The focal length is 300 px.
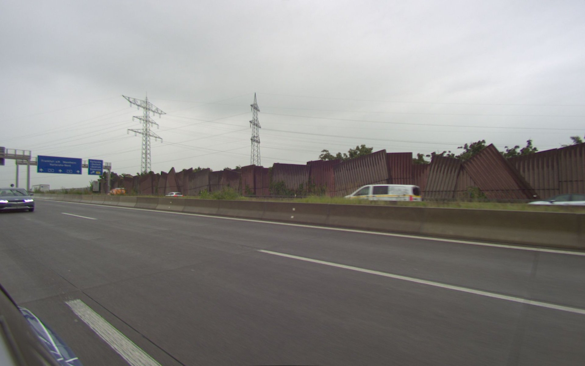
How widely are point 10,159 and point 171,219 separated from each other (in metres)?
64.9

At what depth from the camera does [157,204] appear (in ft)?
68.7

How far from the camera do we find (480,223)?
27.4 ft

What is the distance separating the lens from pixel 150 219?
49.7 feet

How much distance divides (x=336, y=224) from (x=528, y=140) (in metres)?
32.5

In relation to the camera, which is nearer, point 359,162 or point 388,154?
point 388,154

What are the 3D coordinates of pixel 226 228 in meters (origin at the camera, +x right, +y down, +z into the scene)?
(-2.25, 1.68, 11.18)

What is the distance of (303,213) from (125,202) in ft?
60.3

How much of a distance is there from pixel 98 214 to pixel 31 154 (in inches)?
2302

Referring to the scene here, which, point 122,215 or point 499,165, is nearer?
point 122,215

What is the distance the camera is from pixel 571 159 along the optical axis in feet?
74.7

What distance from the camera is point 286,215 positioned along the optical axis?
1302cm

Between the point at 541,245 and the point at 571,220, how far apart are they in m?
0.82

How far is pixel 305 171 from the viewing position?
3943 centimetres

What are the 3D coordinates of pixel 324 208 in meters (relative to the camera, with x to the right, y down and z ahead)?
(1.41, 1.01, 11.78)

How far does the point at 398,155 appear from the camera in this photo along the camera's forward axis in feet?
103

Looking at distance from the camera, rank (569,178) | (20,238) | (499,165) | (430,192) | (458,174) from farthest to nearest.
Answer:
(458,174)
(499,165)
(569,178)
(430,192)
(20,238)

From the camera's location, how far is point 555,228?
7.30 m

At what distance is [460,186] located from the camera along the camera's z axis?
27.6m

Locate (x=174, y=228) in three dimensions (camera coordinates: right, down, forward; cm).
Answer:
(-427, 171, 1141)

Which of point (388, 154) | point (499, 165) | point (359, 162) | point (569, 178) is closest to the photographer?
point (569, 178)

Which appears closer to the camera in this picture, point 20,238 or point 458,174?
point 20,238

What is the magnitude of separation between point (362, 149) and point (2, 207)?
35647 mm
